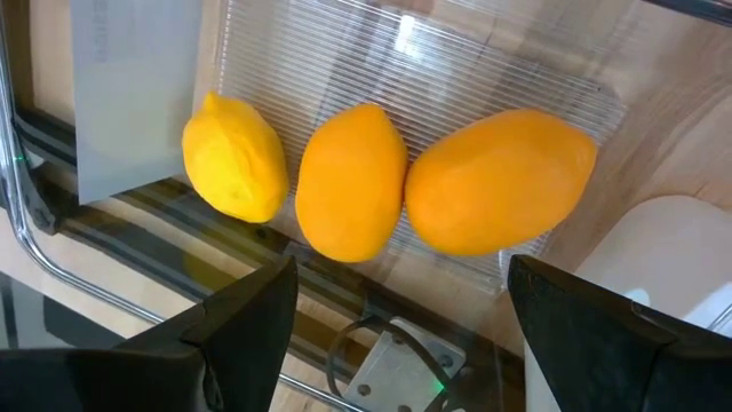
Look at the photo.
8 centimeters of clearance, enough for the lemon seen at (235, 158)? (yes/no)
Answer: Yes
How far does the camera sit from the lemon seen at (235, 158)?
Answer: The depth is 7.1 inches.
